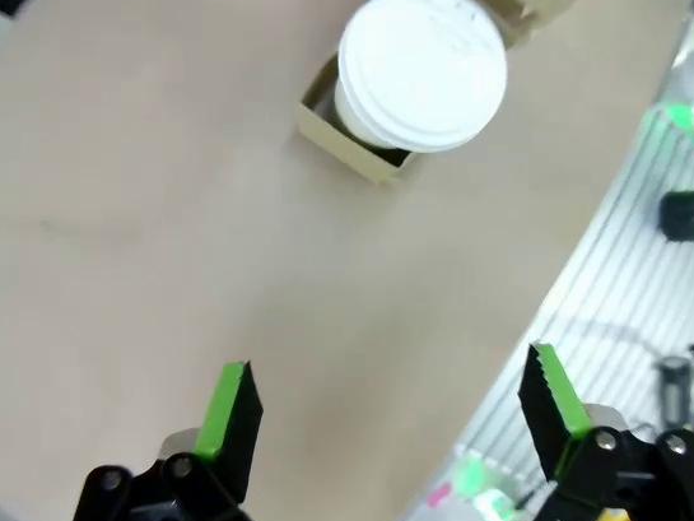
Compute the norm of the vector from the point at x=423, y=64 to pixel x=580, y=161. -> The distance is about 29 centimetres.
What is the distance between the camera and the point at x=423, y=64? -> It's 20 centimetres away.
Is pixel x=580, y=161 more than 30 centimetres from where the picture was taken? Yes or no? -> yes
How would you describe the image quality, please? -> Bright, slightly blurry and overexposed in places
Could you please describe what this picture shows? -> A gripper with black and green fingers is open above a beige surface, with a white-lidded container sitting in a small cardboard box and a pale ridged surface to the right.
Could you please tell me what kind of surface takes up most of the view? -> A plain, smooth beige surface
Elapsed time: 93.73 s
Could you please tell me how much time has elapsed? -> The elapsed time is 93.73 seconds.
